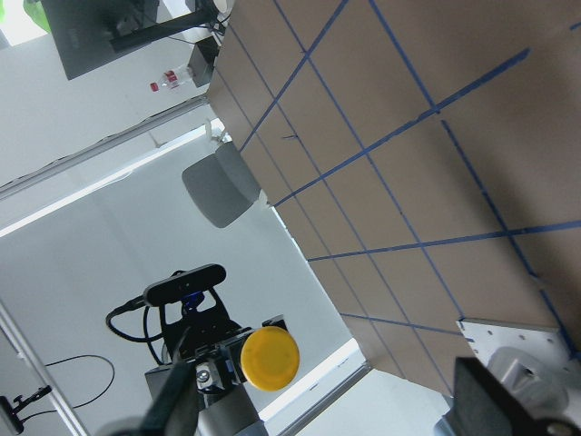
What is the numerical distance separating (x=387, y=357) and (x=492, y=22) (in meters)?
1.159

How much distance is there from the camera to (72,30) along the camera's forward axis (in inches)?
48.95

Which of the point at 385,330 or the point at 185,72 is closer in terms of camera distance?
the point at 385,330

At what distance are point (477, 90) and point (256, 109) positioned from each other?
762 mm

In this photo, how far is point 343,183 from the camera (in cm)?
106.5

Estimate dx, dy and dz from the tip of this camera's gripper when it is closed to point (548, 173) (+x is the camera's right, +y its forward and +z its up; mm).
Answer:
(344, 423, 120)

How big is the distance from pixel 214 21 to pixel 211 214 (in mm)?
1283

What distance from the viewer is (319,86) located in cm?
92.8

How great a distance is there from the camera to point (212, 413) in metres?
0.502

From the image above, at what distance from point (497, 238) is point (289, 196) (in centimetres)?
77.8

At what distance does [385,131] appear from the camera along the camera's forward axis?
826 millimetres

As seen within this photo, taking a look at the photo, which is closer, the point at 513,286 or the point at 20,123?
the point at 513,286

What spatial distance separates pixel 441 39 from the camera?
613mm

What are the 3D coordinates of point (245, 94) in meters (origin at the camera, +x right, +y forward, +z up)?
(-0.139, 1.258, 0.369)

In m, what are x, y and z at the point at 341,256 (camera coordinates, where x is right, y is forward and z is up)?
(0.153, 1.305, -0.119)

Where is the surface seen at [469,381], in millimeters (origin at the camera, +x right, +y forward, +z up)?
(56, 132, -52)

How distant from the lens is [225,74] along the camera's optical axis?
1304 millimetres

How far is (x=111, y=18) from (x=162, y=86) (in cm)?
29.9

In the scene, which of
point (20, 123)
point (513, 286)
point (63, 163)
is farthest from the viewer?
point (20, 123)

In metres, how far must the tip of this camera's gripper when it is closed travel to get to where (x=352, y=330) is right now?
1.485

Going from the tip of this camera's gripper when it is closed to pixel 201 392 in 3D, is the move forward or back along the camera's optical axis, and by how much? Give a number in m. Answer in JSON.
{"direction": "forward", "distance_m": 0.335}

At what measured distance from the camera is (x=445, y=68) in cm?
63.5

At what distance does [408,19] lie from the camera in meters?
0.642

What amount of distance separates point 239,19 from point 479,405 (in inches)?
43.35

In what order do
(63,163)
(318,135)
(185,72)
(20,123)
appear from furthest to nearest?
(20,123), (185,72), (63,163), (318,135)

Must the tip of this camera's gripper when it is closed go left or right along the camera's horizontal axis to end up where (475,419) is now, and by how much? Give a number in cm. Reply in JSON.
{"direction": "right", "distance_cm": 4.4}
